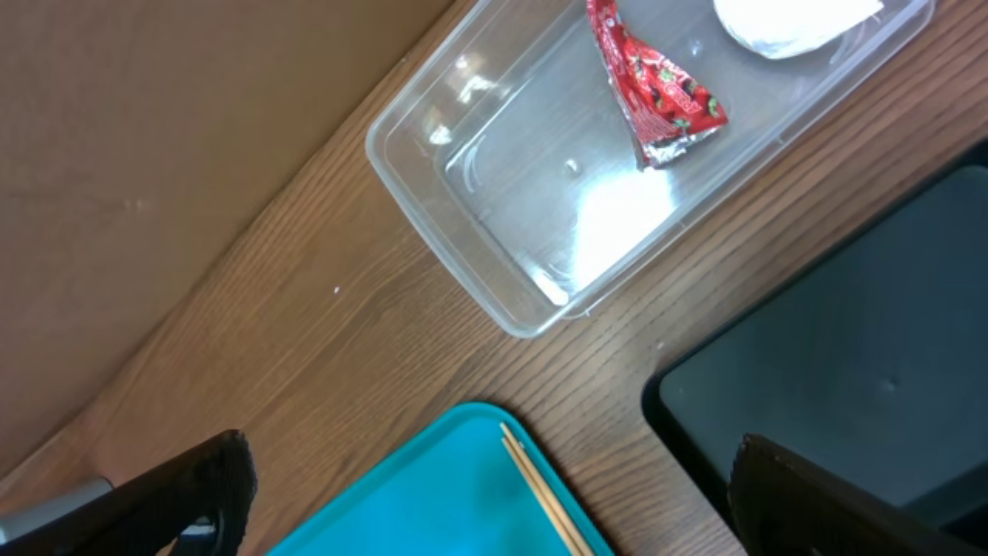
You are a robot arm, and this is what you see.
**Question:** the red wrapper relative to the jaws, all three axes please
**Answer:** 131 mm right, 28 mm up and 305 mm forward.

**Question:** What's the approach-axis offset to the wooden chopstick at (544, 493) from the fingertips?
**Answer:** 223 mm.

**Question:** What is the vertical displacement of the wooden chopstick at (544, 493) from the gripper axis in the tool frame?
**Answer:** 256 mm down.

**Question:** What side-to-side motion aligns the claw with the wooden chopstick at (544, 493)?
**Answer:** 43 mm right.

